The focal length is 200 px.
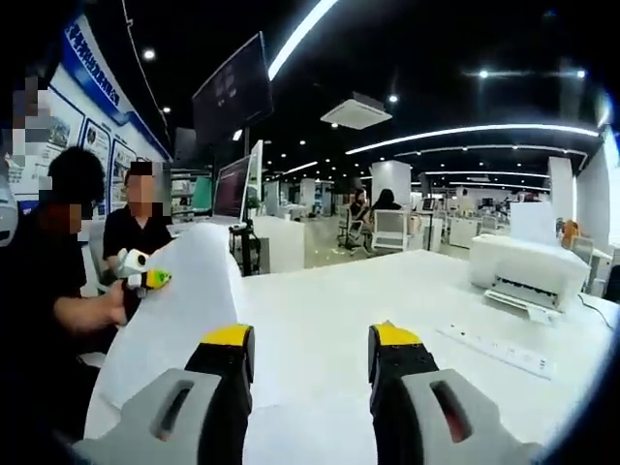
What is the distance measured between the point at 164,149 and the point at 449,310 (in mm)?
5610

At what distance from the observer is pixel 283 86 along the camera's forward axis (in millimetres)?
2552

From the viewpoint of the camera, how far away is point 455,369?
191 millimetres

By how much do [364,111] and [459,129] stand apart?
6.746ft

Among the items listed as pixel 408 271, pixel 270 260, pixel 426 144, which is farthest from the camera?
pixel 426 144

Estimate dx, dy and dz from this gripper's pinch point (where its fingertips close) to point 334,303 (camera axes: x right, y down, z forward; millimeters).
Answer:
(43, 99, 311)

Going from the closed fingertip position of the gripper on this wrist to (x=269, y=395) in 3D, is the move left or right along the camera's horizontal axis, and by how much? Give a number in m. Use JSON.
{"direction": "left", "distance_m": 0.060}

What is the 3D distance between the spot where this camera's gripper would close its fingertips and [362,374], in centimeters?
17.4

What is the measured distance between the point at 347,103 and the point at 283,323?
3.156 metres

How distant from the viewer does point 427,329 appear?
30.8cm

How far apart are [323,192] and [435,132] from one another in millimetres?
3373

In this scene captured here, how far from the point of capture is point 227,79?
59.2cm

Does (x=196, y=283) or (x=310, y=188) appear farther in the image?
(x=310, y=188)

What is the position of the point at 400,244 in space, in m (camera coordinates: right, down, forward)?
(1.214, 0.126, 2.568)

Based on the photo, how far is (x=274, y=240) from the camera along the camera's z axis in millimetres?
2062

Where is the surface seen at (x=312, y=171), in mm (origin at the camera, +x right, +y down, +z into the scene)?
(51, -1754, 5464)

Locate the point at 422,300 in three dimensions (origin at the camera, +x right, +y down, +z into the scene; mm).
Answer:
(274, 160, 427)

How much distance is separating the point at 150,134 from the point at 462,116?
6.009 metres

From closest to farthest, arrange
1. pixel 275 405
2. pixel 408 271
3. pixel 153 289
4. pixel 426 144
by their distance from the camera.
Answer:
pixel 275 405
pixel 153 289
pixel 408 271
pixel 426 144

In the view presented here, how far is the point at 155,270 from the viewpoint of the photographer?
26.3 centimetres

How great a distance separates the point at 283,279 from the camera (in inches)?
22.74

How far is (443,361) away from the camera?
0.215 meters

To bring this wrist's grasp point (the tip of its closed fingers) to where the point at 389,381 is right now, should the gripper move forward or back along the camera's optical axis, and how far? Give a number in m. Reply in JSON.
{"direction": "back", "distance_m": 0.070}

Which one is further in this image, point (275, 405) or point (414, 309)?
point (414, 309)

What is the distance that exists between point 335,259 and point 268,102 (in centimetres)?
345.5

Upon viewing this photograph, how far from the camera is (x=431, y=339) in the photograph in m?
0.276

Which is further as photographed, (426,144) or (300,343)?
(426,144)
